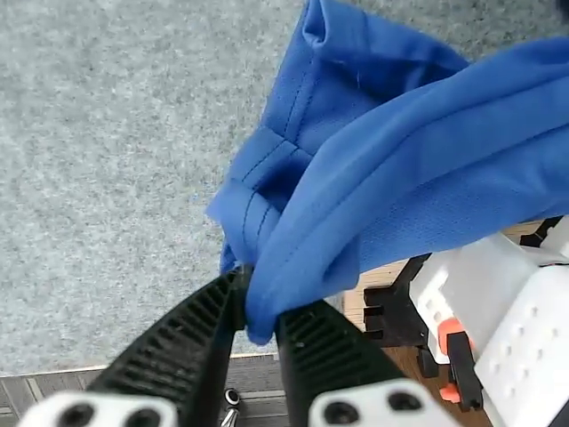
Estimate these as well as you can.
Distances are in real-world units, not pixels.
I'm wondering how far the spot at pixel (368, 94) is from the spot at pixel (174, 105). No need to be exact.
approx 3 inches
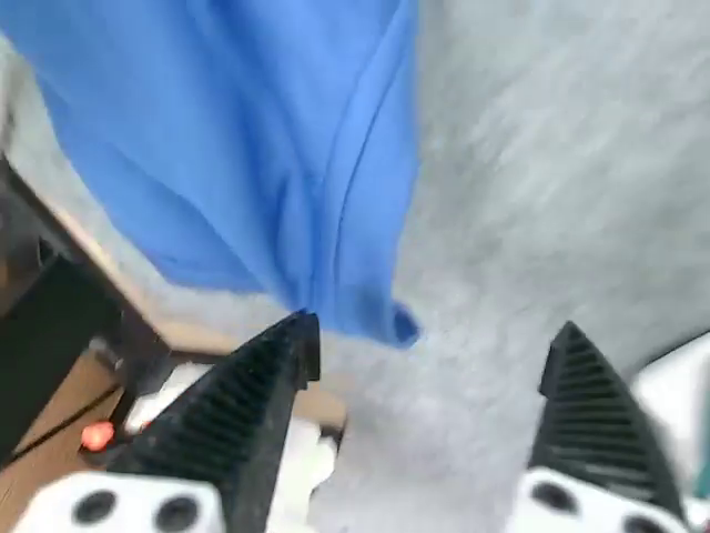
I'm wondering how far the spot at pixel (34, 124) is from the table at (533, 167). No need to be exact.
approx 7 inches
